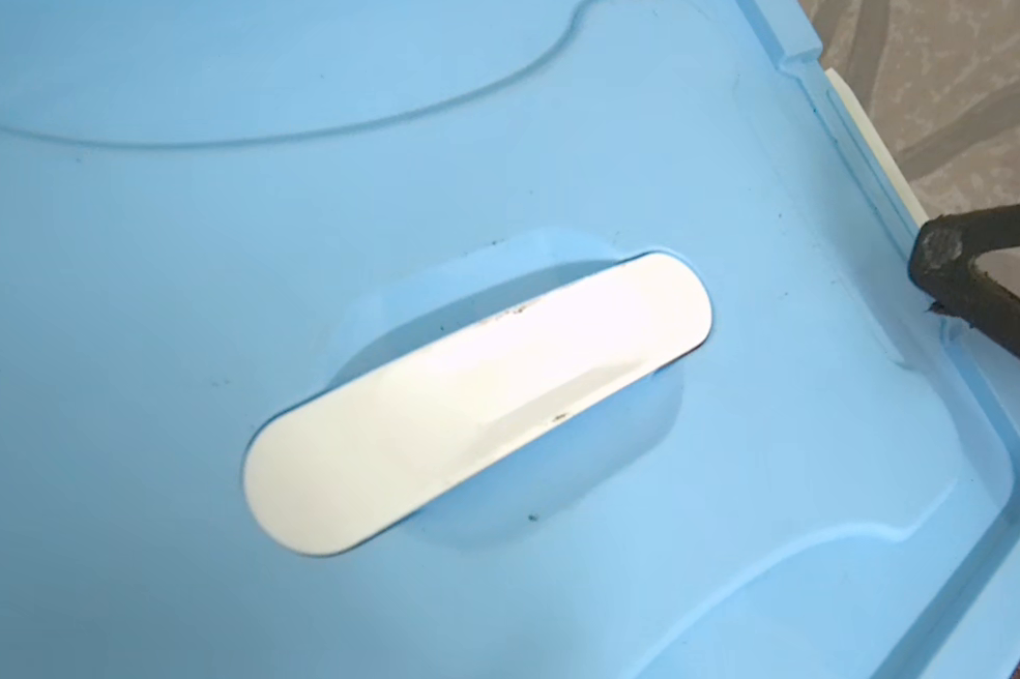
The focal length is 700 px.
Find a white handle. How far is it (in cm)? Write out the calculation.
Location: (475, 403)
Edges: (445, 335), (505, 456)
Apparent size = sqrt((505 - 445)^2 + (456 - 335)^2) = 135 px
Real size ≈ 2.5 cm
Depth = focal length * real size / apparent size = 700 * 2.5 / 135 = 13.0 cm
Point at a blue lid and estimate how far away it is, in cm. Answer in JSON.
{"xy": [85, 253], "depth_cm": 11.2}
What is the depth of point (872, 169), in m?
0.227
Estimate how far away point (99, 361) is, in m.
0.109
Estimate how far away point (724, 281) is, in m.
0.178
